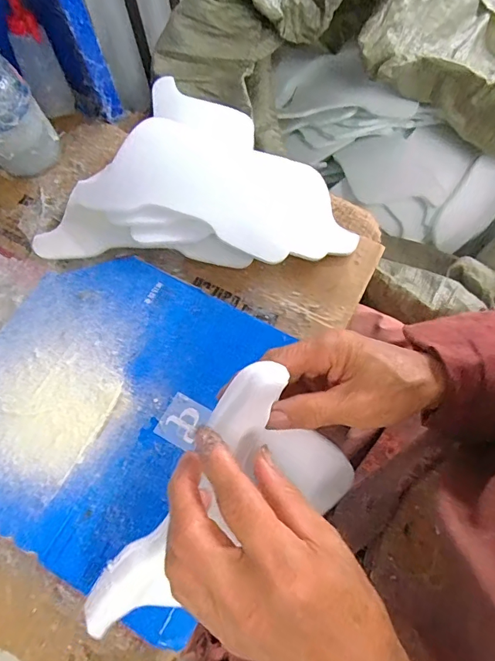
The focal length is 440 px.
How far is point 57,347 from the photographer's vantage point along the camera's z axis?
46.7 cm

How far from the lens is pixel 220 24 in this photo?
24.02 inches

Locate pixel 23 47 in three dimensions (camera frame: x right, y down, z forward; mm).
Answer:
(-266, -335, 523)

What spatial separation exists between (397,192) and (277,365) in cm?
56.0

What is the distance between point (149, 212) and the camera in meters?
0.487

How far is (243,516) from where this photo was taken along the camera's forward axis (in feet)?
0.715

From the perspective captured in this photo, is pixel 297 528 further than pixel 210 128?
No

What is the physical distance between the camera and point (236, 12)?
0.608 meters

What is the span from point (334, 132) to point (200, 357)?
1.783 ft

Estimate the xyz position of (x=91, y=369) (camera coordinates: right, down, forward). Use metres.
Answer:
(-0.162, 0.040, 0.457)

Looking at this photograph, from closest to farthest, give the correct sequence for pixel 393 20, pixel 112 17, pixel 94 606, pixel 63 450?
pixel 94 606
pixel 63 450
pixel 393 20
pixel 112 17

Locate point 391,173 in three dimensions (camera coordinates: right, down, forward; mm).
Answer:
(241, -263, 739)

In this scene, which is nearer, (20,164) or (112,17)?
(20,164)

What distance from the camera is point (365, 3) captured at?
657 millimetres

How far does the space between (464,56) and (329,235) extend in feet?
1.504

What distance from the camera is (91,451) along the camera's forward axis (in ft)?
1.414

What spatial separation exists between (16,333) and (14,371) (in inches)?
1.69

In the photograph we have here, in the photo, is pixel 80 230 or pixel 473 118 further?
pixel 473 118

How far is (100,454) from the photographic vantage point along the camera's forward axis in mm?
430

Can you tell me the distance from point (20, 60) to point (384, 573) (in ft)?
2.228

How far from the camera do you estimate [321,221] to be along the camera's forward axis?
50.7 cm

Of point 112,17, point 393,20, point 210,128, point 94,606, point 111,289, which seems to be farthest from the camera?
point 112,17

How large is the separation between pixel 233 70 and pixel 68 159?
0.880 ft
